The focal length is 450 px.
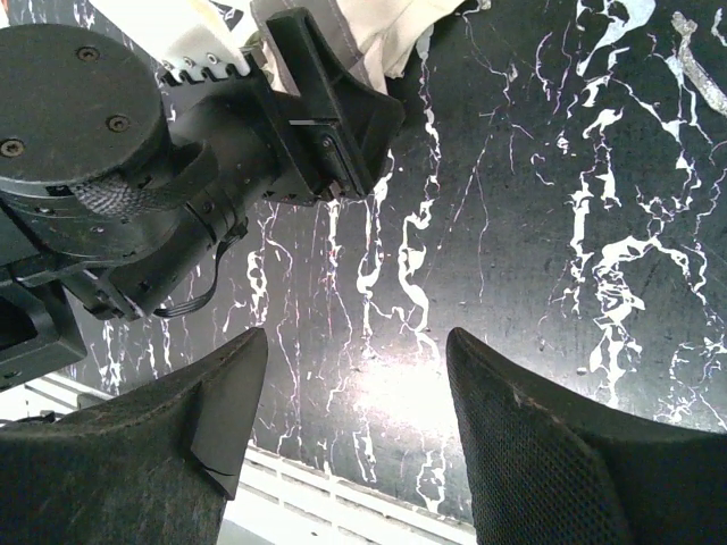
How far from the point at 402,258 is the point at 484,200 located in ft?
0.248

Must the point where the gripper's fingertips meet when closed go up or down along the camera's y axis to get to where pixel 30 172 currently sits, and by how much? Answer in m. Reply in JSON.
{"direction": "up", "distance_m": 0.048}

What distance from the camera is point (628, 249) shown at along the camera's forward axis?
259 millimetres

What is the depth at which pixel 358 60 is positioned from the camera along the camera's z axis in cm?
32.5

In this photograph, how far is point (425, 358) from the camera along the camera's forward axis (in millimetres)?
340

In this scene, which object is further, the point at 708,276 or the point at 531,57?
the point at 531,57

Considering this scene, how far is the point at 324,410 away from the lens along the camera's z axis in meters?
0.402

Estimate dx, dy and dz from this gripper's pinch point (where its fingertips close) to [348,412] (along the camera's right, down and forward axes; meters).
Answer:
(-0.012, 0.098, 0.238)

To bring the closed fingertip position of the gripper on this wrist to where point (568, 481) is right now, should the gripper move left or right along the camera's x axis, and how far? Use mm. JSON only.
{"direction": "right", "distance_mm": 31}

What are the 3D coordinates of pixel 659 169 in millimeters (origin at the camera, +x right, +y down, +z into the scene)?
(166, -61, 248)

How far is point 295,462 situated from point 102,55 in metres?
0.386

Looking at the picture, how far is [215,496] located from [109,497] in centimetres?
4.3

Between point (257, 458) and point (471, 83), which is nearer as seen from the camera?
point (471, 83)

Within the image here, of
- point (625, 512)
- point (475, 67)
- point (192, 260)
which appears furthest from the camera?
point (475, 67)

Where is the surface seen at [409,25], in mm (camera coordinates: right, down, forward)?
(31, -175, 306)

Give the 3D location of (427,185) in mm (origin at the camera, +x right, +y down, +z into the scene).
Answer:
(46, -67, 326)

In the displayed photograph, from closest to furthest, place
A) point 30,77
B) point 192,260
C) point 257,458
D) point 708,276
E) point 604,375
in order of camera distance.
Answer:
point 30,77, point 192,260, point 708,276, point 604,375, point 257,458

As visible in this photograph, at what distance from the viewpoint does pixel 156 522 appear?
0.071 metres

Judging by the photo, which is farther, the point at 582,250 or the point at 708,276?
the point at 582,250

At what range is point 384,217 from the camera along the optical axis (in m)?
0.348

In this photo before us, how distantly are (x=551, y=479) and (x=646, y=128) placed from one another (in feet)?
0.823

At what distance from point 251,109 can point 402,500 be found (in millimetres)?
316

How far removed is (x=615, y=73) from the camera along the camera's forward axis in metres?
0.255

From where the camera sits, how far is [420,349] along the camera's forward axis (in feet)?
1.122

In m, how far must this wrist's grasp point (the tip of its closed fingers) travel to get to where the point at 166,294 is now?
0.108

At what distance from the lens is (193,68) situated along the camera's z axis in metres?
0.216

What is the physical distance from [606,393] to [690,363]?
48 millimetres
